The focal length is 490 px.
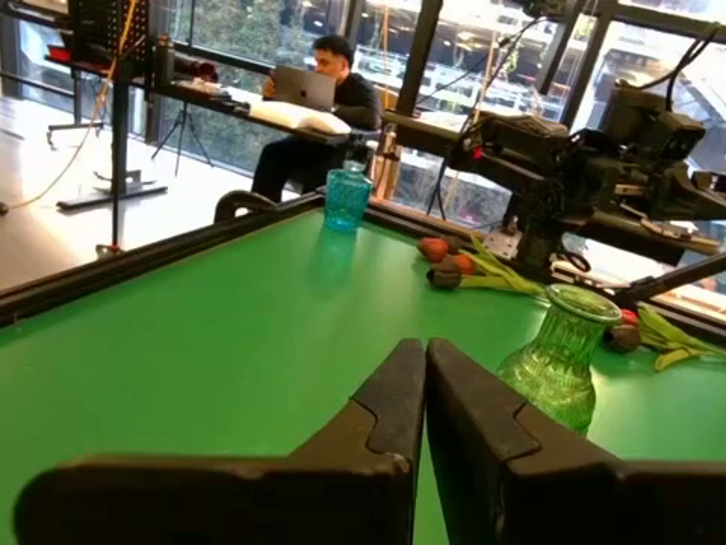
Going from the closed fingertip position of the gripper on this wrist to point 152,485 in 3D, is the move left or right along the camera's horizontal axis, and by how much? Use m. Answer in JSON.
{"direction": "left", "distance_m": 0.028}

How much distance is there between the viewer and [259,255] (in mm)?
619

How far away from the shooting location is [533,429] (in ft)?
0.21

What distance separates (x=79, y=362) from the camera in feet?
1.21

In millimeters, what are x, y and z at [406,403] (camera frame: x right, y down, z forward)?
(6, 19, 72)

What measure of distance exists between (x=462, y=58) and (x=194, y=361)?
1182mm

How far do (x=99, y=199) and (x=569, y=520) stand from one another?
354.9cm

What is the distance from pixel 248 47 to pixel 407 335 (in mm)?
3686

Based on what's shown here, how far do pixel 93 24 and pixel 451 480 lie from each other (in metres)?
2.92

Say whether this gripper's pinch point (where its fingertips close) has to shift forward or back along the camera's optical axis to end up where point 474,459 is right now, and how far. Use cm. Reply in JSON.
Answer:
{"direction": "back", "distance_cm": 4.1}

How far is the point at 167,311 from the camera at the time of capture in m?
0.46

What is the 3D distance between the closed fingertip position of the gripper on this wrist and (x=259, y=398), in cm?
29.3

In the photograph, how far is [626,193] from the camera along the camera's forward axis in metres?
0.56

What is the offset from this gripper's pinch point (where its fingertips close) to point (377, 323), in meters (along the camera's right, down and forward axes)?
(0.002, 0.034, 0.417)

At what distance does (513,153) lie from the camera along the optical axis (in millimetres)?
712

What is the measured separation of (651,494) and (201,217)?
11.314 feet

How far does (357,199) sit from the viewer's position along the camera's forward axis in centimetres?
74.1

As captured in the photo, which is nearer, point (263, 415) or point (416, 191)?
point (263, 415)

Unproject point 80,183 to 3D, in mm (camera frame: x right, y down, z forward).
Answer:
(-1897, -595, 3338)

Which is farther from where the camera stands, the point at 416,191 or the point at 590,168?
the point at 416,191

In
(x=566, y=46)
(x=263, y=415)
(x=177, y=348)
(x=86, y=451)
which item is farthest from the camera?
(x=566, y=46)

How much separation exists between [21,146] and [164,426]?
439.4 centimetres

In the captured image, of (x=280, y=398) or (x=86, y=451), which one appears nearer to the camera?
(x=86, y=451)

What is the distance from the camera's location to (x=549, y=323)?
1.094 feet

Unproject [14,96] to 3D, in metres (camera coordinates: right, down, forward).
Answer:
(-3.137, -1.587, 4.480)

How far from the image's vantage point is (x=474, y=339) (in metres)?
0.54

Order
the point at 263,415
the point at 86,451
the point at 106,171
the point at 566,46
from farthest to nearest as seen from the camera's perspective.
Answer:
1. the point at 106,171
2. the point at 566,46
3. the point at 263,415
4. the point at 86,451
